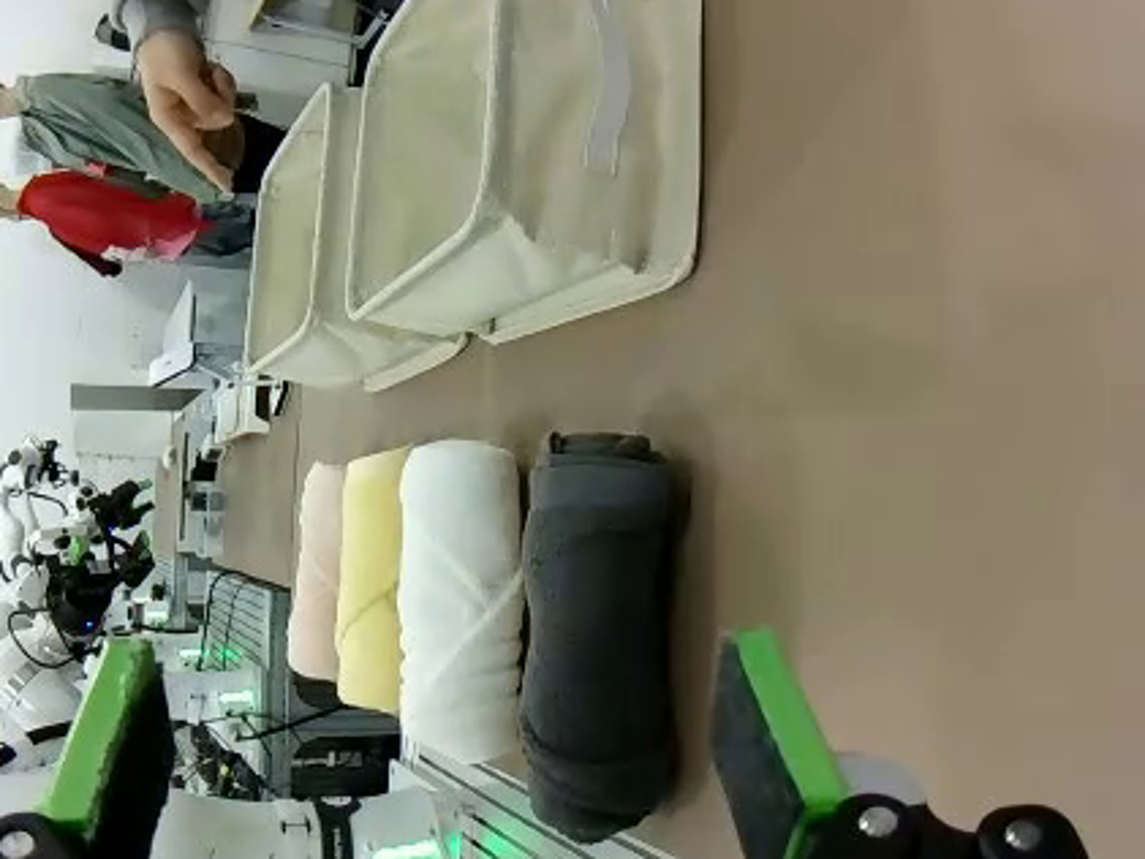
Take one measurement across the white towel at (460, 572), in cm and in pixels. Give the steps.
Real size ≈ 21.3 cm
Edge pixels: (460, 441), (460, 759)
Size in pixels = 759 - 441 = 318 px
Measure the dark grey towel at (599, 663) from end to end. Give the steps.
Real size ≈ 21.0 cm
Edge pixels: (599, 436), (599, 838)
Size in pixels = 838 - 436 = 402 px
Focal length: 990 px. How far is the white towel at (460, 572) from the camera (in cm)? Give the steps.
Distance = focal length * real size / size in pixels = 990 * 21.3 / 318 = 66.3 cm
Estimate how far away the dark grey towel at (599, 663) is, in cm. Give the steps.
Distance = focal length * real size / size in pixels = 990 * 21.0 / 402 = 51.7 cm
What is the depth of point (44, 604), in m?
1.230
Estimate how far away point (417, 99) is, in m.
0.758
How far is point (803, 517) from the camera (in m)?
0.430
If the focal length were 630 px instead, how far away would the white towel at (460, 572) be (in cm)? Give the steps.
Distance = focal length * real size / size in pixels = 630 * 21.3 / 318 = 42.2 cm
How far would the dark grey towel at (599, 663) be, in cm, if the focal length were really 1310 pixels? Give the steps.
Distance = focal length * real size / size in pixels = 1310 * 21.0 / 402 = 68.4 cm
